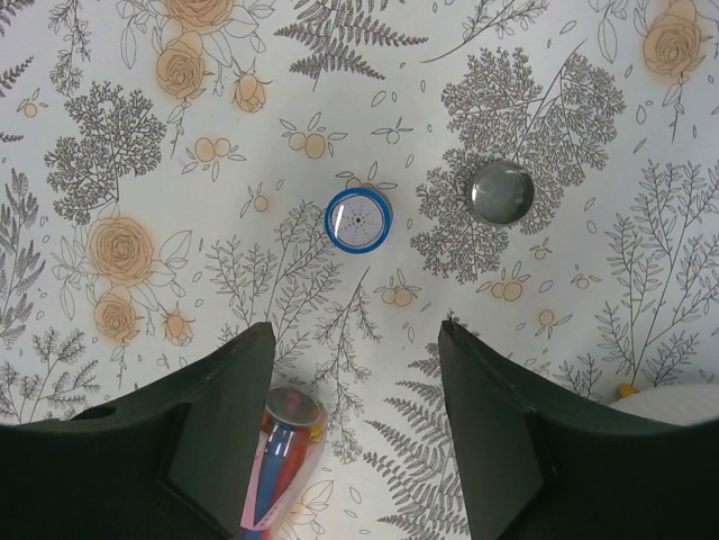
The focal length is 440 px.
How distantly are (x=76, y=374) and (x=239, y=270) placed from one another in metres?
0.13

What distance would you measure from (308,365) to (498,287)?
0.382 feet

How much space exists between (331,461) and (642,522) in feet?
0.80

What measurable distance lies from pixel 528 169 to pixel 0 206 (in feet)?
0.98

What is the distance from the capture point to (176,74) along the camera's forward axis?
235 mm

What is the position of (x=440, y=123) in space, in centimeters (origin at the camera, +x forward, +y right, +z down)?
(22.9, 4.2, -7.9)

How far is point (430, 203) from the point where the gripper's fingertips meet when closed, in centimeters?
11.1

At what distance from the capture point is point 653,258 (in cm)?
23.2

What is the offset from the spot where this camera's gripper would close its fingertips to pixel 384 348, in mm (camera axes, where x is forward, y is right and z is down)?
(104, 16, 23)

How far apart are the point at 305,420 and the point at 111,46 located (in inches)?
8.81

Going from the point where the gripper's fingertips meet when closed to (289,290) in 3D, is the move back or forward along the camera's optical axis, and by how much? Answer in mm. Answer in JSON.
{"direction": "forward", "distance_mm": 102}

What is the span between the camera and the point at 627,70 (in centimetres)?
21.7

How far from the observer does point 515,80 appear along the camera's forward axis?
222mm

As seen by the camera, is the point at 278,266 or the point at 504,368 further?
the point at 278,266

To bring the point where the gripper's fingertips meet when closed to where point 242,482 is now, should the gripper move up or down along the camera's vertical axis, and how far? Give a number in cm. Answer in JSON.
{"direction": "down", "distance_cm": 3.2}

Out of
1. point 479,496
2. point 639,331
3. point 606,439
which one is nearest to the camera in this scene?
point 606,439

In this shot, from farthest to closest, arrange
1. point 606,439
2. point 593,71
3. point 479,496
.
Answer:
point 593,71 > point 479,496 > point 606,439

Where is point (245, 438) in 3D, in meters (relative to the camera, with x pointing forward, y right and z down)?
(0.111, -0.029, 0.041)

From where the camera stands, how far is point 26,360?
0.27 m

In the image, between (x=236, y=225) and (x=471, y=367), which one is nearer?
(x=471, y=367)

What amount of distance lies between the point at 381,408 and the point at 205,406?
0.19m

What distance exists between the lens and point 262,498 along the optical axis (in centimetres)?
22.7

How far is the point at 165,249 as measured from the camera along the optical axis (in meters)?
0.25

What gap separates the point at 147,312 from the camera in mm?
260

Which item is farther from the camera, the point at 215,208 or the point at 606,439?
the point at 215,208

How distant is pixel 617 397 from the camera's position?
24.7 centimetres

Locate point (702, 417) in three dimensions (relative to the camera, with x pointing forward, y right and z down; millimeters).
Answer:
(196, 154, 64)
